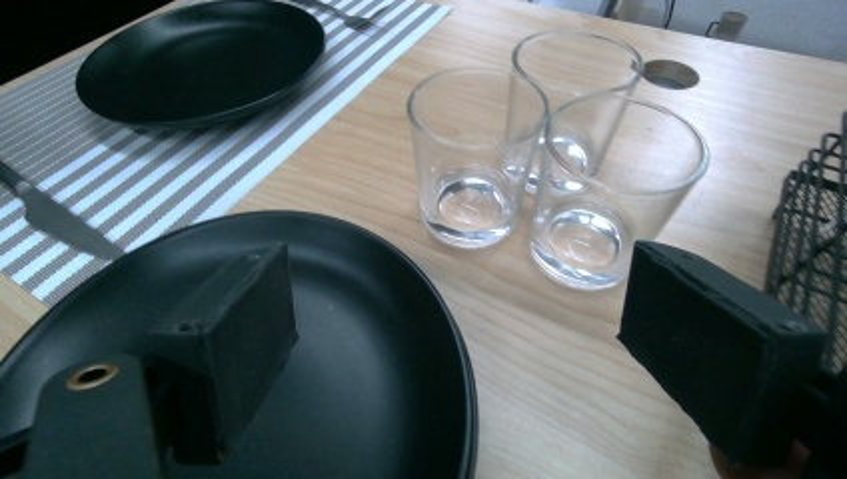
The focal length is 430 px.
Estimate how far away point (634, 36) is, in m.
0.430
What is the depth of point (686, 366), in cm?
7.9
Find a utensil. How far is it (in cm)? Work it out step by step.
Location: (48, 214)
Edge pixels: (44, 232), (62, 206)
Span in the image = √((62 − 44)² + (232 − 206)²) = 32 px
Actual span ≈ 2.1 cm
Depth = focal length × actual span ÷ span in the image = 430 × 2.1 ÷ 32 = 28.2 cm
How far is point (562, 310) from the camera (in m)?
0.243
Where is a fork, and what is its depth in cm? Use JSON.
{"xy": [356, 22], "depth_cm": 46.7}
